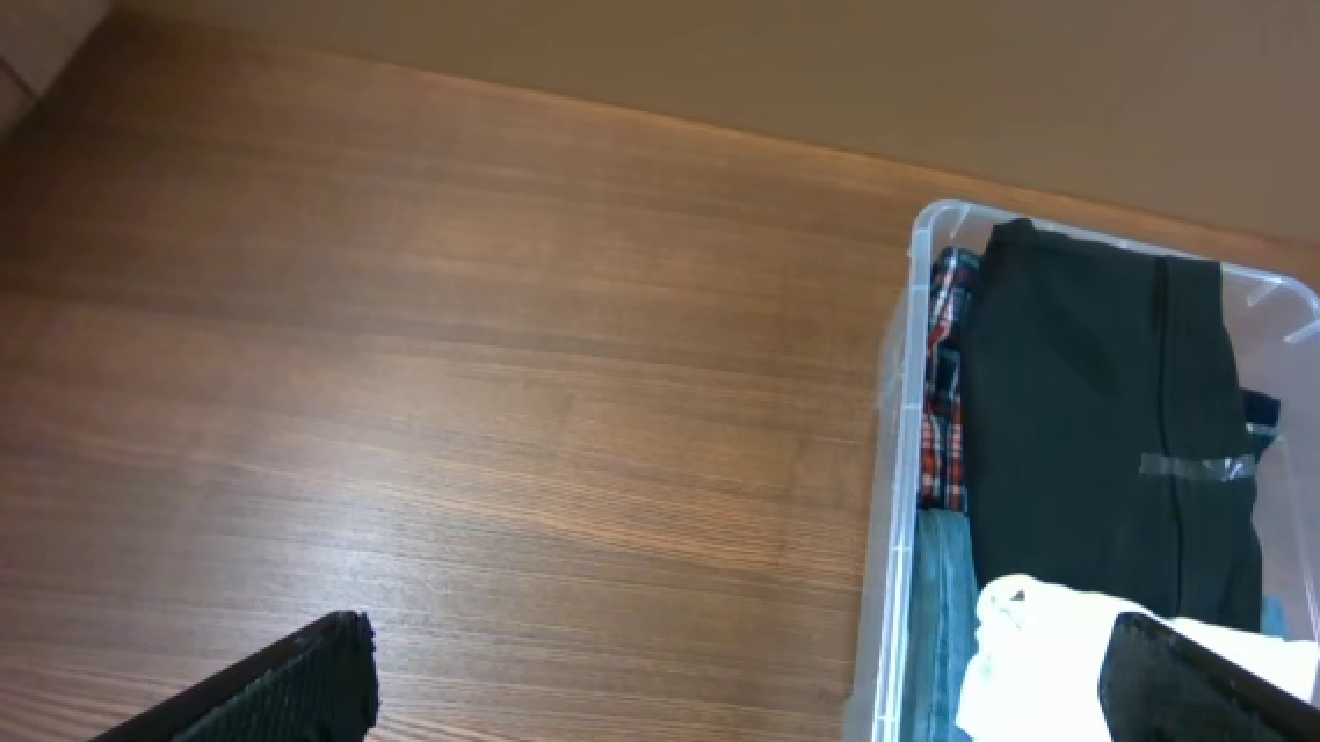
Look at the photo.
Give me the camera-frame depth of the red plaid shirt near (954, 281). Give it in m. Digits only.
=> 0.477
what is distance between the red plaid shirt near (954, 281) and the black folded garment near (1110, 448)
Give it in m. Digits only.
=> 0.136
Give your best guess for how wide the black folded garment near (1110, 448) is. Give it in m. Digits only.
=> 0.162
